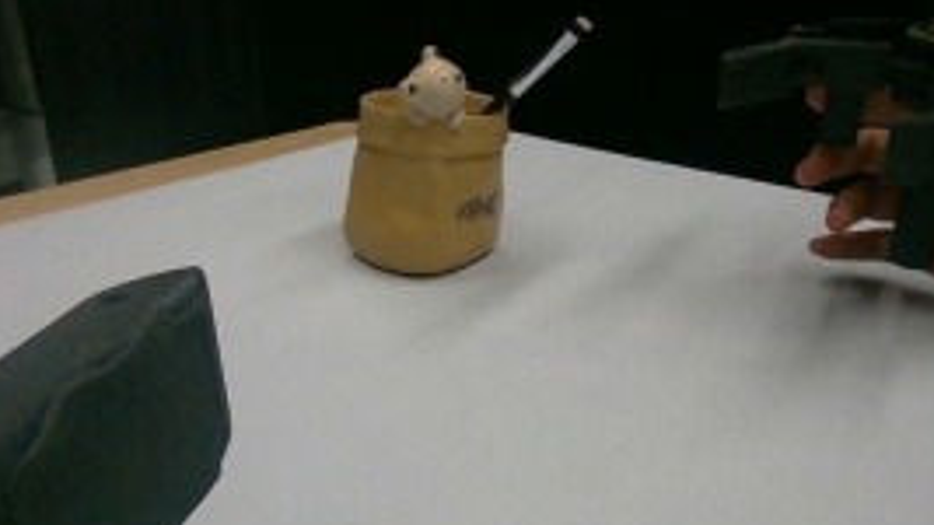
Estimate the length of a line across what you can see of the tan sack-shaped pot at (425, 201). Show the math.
Actual span ≈ 7.6 cm
Opposite edges: (349, 178), (503, 187)
Span in pixels = √((503 − 349)² + (187 − 178)²) = 154 px
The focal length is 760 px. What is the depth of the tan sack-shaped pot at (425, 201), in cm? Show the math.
Depth = focal length × actual span / span in pixels = 760 × 7.6 / 154 = 37.5 cm
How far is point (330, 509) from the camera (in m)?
0.227
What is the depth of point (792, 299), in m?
0.400
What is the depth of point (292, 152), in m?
0.616
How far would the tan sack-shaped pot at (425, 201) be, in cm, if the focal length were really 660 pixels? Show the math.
Depth = focal length × actual span / span in pixels = 660 × 7.6 / 154 = 32.6 cm
